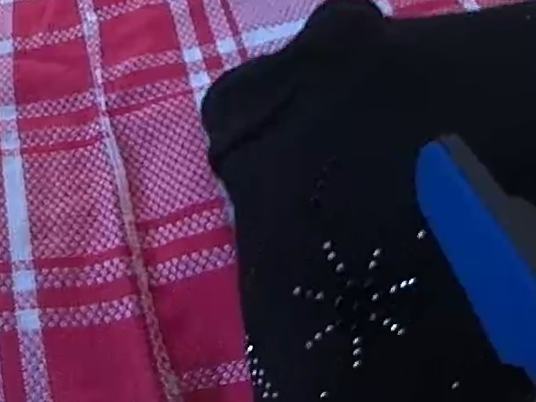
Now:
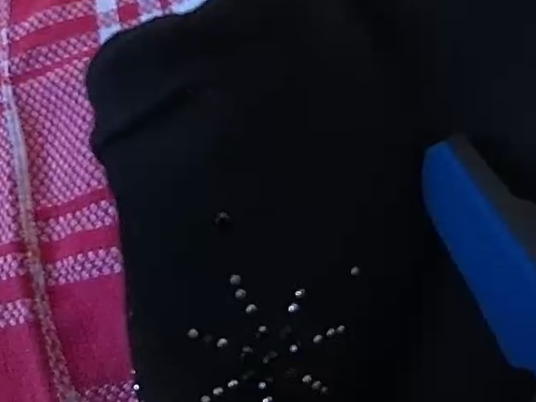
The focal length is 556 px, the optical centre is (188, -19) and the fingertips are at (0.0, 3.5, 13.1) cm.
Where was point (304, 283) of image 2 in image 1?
[380, 243]
